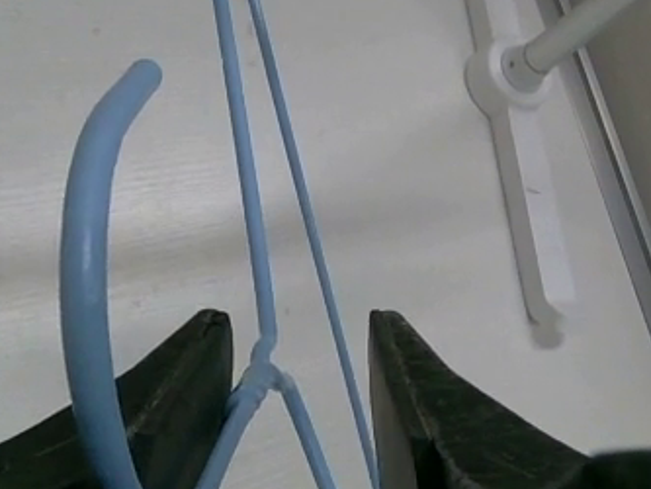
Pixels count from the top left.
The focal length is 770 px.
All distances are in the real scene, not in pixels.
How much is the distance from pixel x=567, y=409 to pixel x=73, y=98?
roughly 14.4 inches
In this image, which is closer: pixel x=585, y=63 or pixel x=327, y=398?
pixel x=327, y=398
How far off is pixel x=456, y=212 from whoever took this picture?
roughly 20.1 inches
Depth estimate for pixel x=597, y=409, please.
roughly 20.6 inches
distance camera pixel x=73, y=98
roughly 16.1 inches
